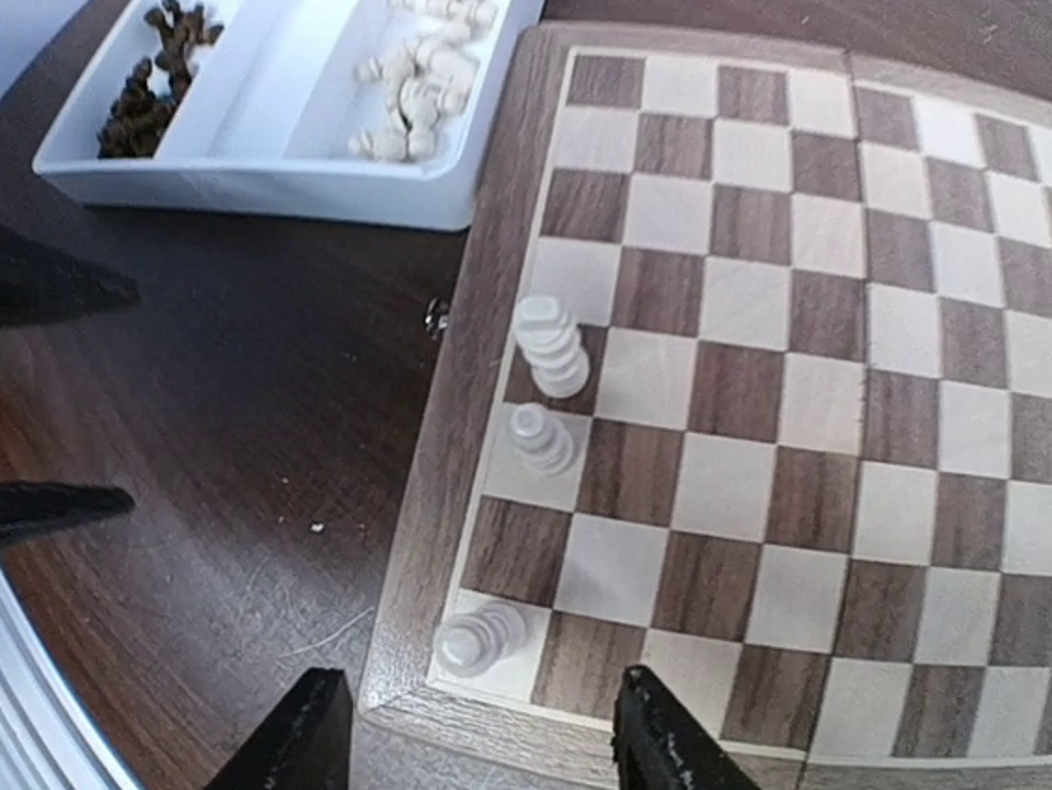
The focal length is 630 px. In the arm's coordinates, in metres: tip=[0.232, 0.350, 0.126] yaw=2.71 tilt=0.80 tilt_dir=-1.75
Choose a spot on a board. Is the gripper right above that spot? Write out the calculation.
Board: at (789, 237)
Spot straight below the gripper: (550, 645)
Offset right in the picture ≈ 0.092 m
Offset up in the picture ≈ 0.127 m
Picture right, in the arm's axes = (cos(yaw), sin(yaw)) = (cos(2.71), sin(2.71)) = (-0.908, 0.418)
Picture up, in the arm's axes = (-sin(yaw), cos(yaw)) = (-0.418, -0.908)
Move = offset right * picture right + offset up * picture up = 0.092 * (-0.908, 0.418) + 0.127 * (-0.418, -0.908) = (-0.137, -0.077) m
Target = tip + move = (0.232, 0.350) + (-0.137, -0.077) = (0.095, 0.273) m
Length of the move = sqrt((-0.137)^2 + (-0.077)^2) = 0.157 m
Lined up (within 0.02 m)? 0.157 >= 0.02, so no
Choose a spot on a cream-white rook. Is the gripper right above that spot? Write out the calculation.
Cream-white rook: at (545, 329)
Spot straight below the gripper: (550, 645)
Offset right in the picture ≈ 0.009 m
Offset up in the picture ≈ 0.081 m
Picture right, in the arm's axes = (cos(yaw), sin(yaw)) = (cos(2.71), sin(2.71)) = (-0.908, 0.418)
Picture up, in the arm's axes = (-sin(yaw), cos(yaw)) = (-0.418, -0.908)
Move = offset right * picture right + offset up * picture up = 0.009 * (-0.908, 0.418) + 0.081 * (-0.418, -0.908) = (-0.042, -0.070) m
Target = tip + move = (0.232, 0.350) + (-0.042, -0.070) = (0.190, 0.280) m
Length of the move = sqrt((-0.042)^2 + (-0.070)^2) = 0.082 m
Lined up (within 0.02 m)? 0.082 >= 0.02, so no
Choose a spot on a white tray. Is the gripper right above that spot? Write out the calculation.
White tray: at (274, 106)
Spot straight below the gripper: (550, 645)
Offset right in the picture ≈ -0.131 m
Offset up in the picture ≈ 0.254 m
Picture right, in the arm's axes = (cos(yaw), sin(yaw)) = (cos(2.71), sin(2.71)) = (-0.908, 0.418)
Picture up, in the arm's axes = (-sin(yaw), cos(yaw)) = (-0.418, -0.908)
Move = offset right * picture right + offset up * picture up = -0.131 * (-0.908, 0.418) + 0.254 * (-0.418, -0.908) = (0.013, -0.285) m
Target = tip + move = (0.232, 0.350) + (0.013, -0.285) = (0.245, 0.065) m
Length of the move = sqrt(0.013^2 + (-0.285)^2) = 0.285 m
Lined up (within 0.02 m)? 0.285 >= 0.02, so no
